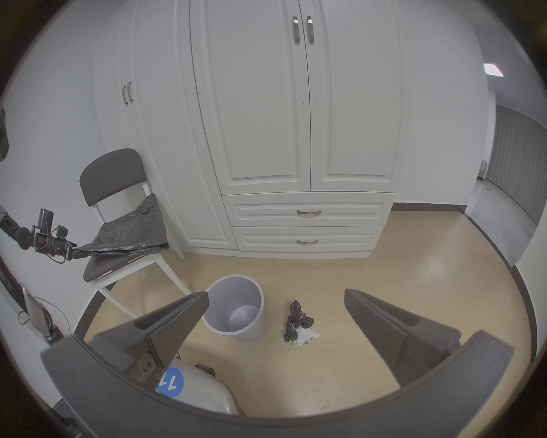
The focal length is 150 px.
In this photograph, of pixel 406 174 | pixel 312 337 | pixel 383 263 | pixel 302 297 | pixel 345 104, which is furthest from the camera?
pixel 406 174

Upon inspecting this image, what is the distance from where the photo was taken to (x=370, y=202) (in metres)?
0.58

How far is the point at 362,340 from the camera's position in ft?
1.50

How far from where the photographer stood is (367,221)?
0.64 m

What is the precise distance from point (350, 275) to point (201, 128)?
100.3cm

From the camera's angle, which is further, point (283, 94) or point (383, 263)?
point (383, 263)

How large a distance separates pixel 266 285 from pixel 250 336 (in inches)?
12.47

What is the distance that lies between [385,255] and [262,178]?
887mm

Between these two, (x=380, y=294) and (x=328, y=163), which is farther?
(x=380, y=294)

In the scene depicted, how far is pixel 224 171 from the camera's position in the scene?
586 millimetres

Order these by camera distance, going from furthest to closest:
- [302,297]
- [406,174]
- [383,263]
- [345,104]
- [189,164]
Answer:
1. [406,174]
2. [383,263]
3. [302,297]
4. [189,164]
5. [345,104]

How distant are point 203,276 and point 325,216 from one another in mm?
780

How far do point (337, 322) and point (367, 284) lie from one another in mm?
276

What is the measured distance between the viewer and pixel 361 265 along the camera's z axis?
775 mm

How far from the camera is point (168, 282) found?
776mm

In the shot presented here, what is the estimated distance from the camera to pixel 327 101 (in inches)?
15.44

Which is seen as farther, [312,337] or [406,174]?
[406,174]

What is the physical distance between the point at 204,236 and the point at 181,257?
0.29 m

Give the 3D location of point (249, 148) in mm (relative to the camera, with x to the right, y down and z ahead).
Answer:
(-93, -270, 521)

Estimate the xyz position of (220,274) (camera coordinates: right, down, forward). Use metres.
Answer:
(-0.319, 0.330, 0.823)

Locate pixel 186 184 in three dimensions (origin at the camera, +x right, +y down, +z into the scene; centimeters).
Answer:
(-42.5, -17.2, 64.2)

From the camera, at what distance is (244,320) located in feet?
1.97

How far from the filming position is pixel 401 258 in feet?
2.47
